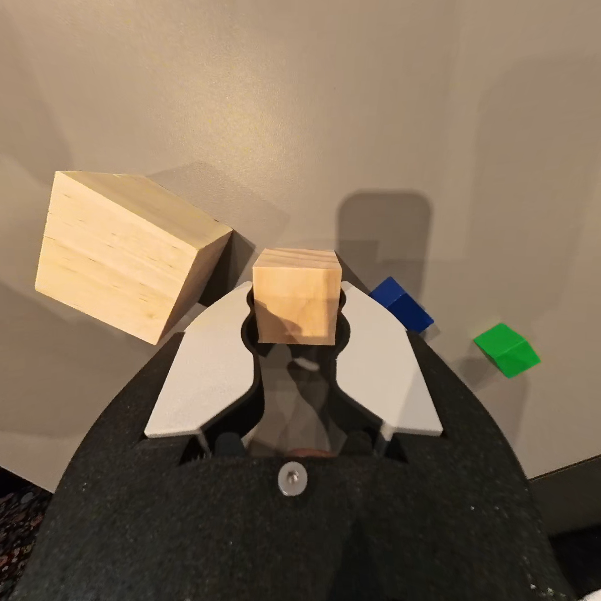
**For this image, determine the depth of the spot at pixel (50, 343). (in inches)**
Approx. 6.8 inches.

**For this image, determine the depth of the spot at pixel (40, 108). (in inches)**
Approx. 4.6 inches.

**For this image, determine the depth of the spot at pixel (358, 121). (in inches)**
Approx. 4.6 inches.

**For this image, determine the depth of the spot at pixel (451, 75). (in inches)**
Approx. 4.3 inches.

